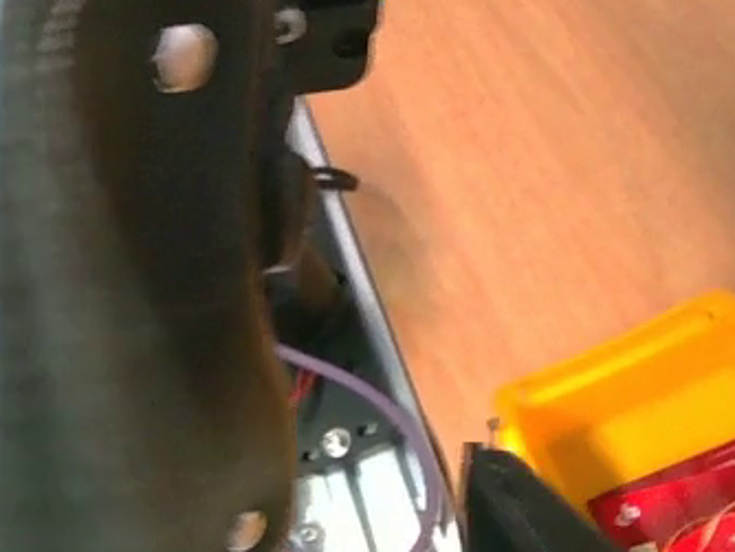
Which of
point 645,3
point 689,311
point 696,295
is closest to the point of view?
point 689,311

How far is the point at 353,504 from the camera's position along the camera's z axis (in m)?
0.473

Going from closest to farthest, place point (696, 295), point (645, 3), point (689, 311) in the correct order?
1. point (689, 311)
2. point (696, 295)
3. point (645, 3)

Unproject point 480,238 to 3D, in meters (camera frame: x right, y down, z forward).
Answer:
(0.066, -0.023, 0.519)

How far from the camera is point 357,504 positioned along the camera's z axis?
18.57 inches

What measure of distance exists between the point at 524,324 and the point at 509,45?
20.2 cm

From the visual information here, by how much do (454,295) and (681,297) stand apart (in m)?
0.121

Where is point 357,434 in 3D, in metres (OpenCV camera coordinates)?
(-0.006, 0.085, 0.480)

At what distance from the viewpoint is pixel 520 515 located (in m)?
0.078

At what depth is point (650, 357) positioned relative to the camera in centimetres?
41.4

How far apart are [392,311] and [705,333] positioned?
0.579 feet

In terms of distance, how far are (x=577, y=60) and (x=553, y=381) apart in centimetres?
23.0

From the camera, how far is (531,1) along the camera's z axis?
0.587 metres

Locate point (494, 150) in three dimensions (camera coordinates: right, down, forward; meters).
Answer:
(0.078, -0.079, 0.543)

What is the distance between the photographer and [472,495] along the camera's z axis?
0.085 meters

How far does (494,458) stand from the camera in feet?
0.297

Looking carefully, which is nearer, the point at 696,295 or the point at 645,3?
the point at 696,295

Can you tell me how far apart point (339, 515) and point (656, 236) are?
226 mm

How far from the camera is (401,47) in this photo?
0.611m

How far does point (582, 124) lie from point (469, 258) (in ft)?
0.353

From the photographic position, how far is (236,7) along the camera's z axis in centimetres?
7.4

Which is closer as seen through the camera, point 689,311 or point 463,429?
point 689,311
